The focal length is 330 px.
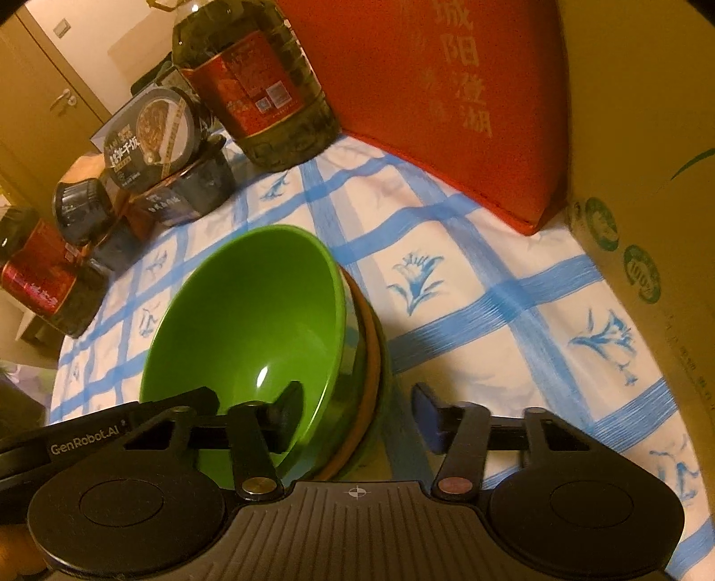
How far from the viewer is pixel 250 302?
0.609ft

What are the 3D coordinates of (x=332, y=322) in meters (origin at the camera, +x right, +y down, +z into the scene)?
(-0.011, 0.006, 0.166)

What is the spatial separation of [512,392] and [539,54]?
0.21 meters

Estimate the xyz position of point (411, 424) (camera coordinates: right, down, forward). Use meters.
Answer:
(0.038, 0.077, 0.213)

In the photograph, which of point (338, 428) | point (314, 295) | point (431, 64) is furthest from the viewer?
point (431, 64)

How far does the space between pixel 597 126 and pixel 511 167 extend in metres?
0.08

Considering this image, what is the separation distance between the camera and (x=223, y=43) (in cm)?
28.2

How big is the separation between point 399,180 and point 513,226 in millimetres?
136

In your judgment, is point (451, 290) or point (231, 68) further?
point (231, 68)

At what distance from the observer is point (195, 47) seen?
0.913 ft

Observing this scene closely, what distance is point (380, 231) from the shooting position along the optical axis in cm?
31.0

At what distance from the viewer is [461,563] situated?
0.04 meters

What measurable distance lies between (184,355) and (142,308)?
31.6cm

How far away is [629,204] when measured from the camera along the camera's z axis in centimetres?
14.2

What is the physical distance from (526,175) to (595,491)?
22.6cm

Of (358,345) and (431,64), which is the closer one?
(358,345)

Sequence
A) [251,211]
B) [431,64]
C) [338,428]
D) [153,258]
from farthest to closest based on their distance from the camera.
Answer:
1. [153,258]
2. [251,211]
3. [431,64]
4. [338,428]

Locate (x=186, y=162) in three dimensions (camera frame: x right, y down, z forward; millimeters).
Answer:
(-232, -202, 387)

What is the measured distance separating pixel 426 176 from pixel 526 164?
0.14 m

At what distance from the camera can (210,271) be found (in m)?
0.17

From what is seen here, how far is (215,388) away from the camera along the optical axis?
0.599ft

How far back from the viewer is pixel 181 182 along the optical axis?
40.1 cm
